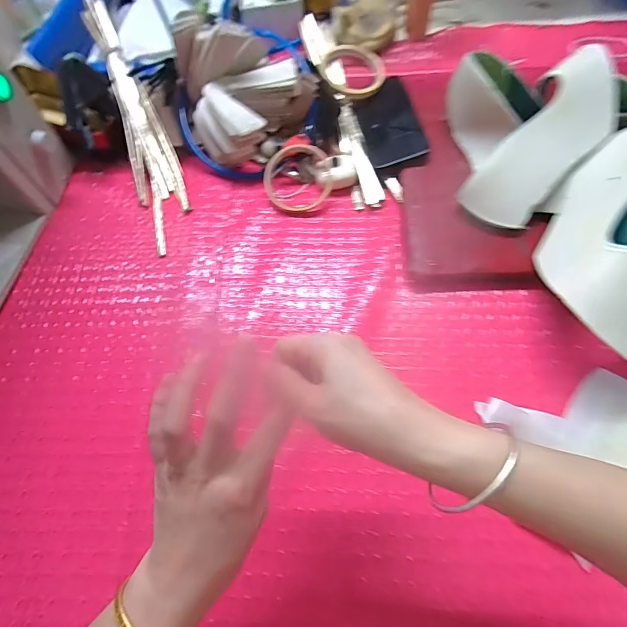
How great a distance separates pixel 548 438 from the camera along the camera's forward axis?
33.3cm

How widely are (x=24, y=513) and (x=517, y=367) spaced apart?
49.0cm

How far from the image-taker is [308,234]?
47.2 centimetres

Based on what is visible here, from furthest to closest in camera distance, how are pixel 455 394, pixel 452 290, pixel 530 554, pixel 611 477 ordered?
pixel 452 290
pixel 455 394
pixel 530 554
pixel 611 477

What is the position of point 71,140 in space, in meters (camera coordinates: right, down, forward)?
(-0.329, -0.234, 0.507)

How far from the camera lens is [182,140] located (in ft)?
1.687

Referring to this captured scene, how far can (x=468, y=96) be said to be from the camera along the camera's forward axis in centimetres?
45.4

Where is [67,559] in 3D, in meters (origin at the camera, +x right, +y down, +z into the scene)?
(-0.213, 0.213, 0.311)

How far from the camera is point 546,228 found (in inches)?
16.34

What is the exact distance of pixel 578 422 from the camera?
0.344 metres

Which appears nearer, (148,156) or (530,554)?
(530,554)

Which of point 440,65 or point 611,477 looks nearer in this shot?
point 611,477

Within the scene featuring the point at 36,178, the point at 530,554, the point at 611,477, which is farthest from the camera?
the point at 36,178

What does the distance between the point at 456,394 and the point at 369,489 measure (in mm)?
124

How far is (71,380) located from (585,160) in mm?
604

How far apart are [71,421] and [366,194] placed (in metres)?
0.425

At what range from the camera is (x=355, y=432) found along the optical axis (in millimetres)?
188

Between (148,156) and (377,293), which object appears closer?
(377,293)

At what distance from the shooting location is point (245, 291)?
431mm

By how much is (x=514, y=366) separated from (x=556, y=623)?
0.208 metres

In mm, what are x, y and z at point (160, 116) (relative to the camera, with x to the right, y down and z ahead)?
(-209, -268, 514)

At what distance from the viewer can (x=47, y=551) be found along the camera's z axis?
1.037 feet

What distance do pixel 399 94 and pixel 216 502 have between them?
0.558 meters
